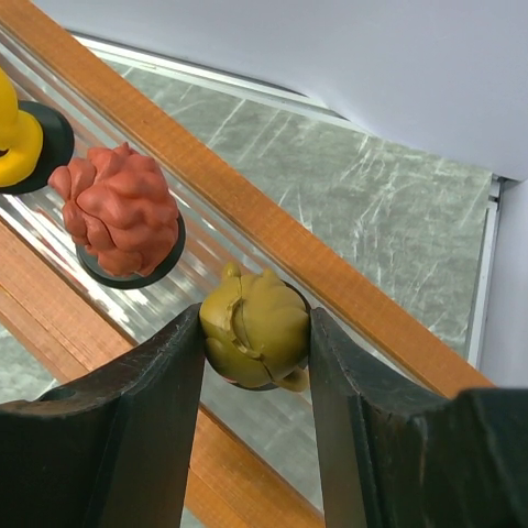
Which is in closer range of the fingertips, the mustard-yellow figurine at (12,142) or the yellow-brown figurine at (254,318)?
yellow-brown figurine
